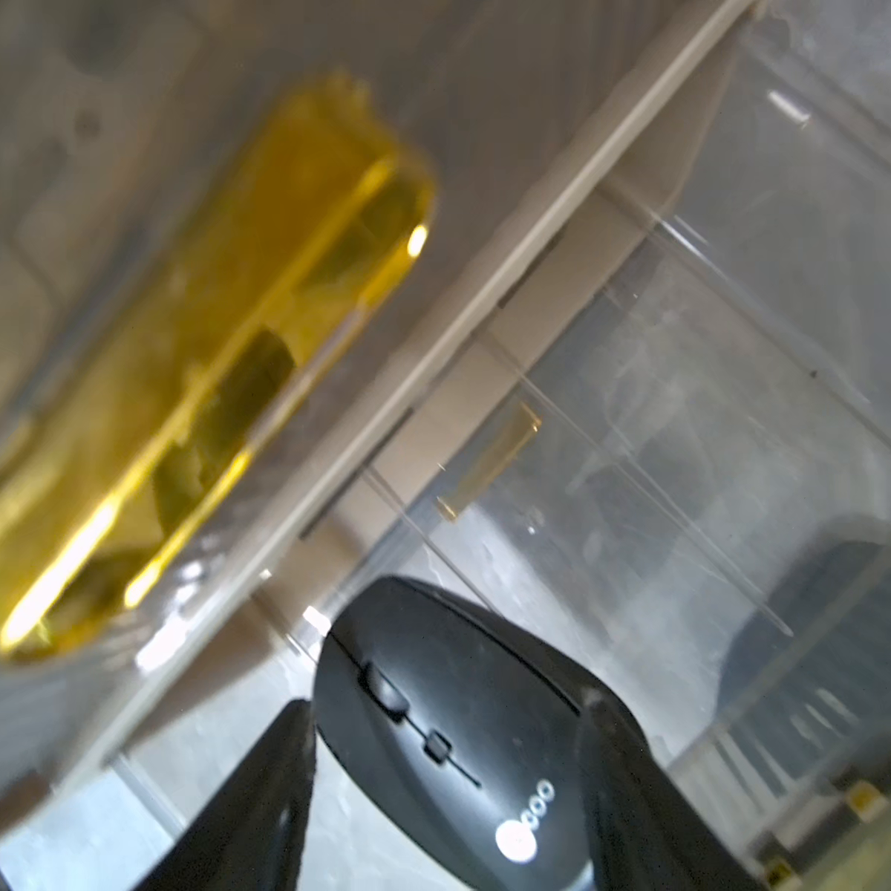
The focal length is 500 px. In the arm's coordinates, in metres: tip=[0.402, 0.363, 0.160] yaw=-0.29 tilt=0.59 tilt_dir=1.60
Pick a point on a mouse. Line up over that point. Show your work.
Mouse: pixel (448, 700)
Where the gripper would land: (473, 667)
Error right in the image: about -0.007 m
Error up in the image: about -0.008 m
Image right, in the arm's axes = (cos(yaw), sin(yaw)) = (cos(-0.29), sin(-0.29)) = (0.958, -0.286)
Image up, in the arm's axes = (-sin(yaw), cos(yaw)) = (0.286, 0.958)
Move = error right * image right + error up * image up = -0.007 * (0.958, -0.286) + (-0.008) * (0.286, 0.958) = (-0.009, -0.006) m
Target = tip + move = (0.402, 0.363) + (-0.009, -0.006) = (0.393, 0.357) m
Distance to move = sqrt((-0.009)^2 + (-0.006)^2) = 0.011 m
Lined up before moving (within 0.02 m)? 0.011 < 0.02, so yes
